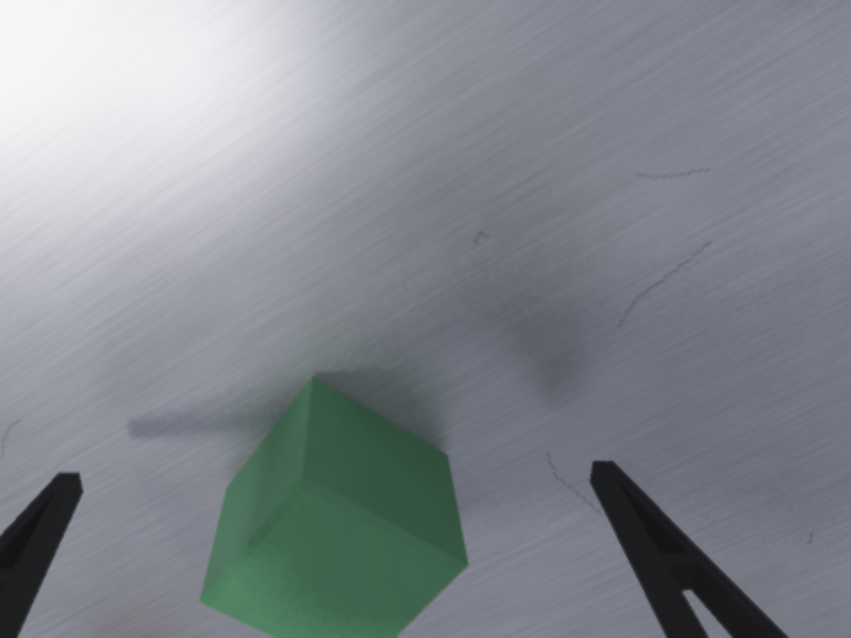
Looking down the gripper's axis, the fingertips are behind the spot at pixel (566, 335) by 1.5 cm.
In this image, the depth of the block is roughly 13.4 cm.
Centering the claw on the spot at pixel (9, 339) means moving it 7.1 cm left and 2.4 cm up.
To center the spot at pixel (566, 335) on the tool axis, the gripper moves 5.0 cm right and 2.5 cm up.
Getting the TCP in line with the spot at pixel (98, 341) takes 5.2 cm left and 2.3 cm up.
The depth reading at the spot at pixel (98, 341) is 16.1 cm.
